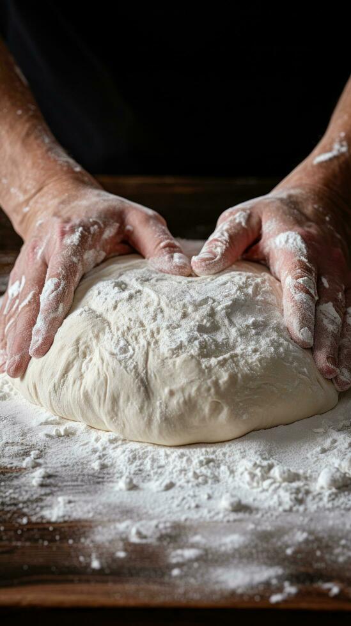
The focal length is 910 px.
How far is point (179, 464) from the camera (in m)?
0.676
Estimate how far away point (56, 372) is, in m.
0.731
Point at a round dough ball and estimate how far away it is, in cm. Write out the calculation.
Pixel: (176, 356)
Endpoints: (32, 359), (314, 364)
Apparent size = √((314 − 32)² + (364 − 359)²) = 282 px
Real size ≈ 22.0 cm
Depth = focal length × real size ÷ apparent size = 910 × 22.0 ÷ 282 = 71.0 cm
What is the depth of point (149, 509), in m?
0.638
